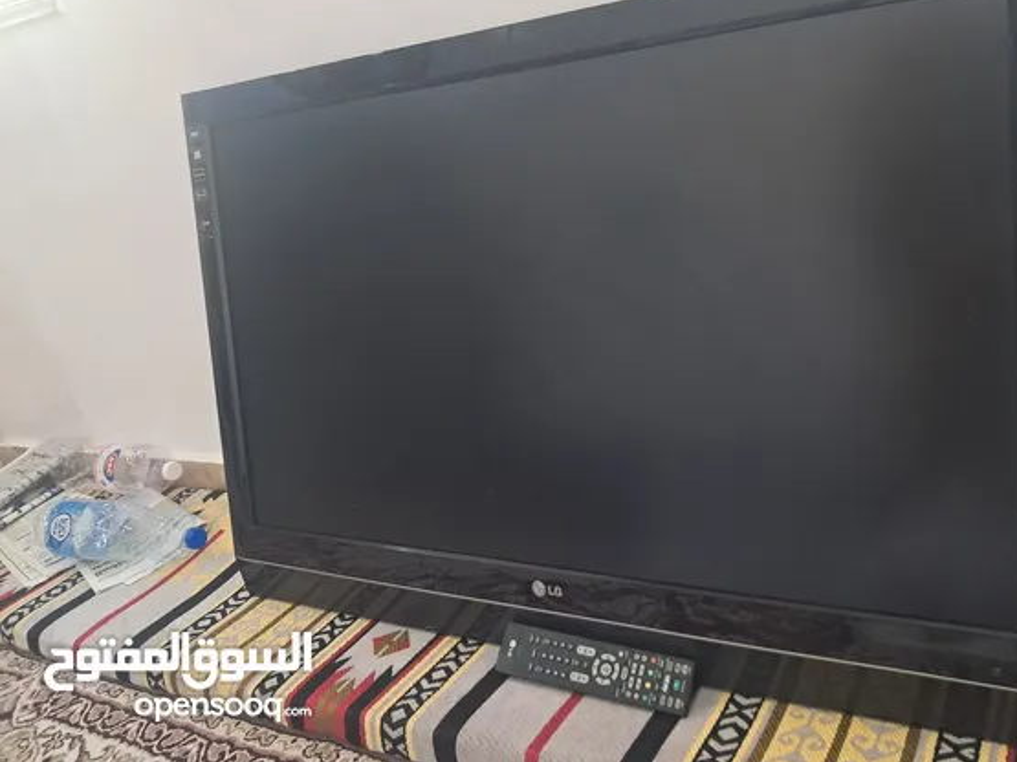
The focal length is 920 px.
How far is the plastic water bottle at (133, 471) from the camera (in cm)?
159.2
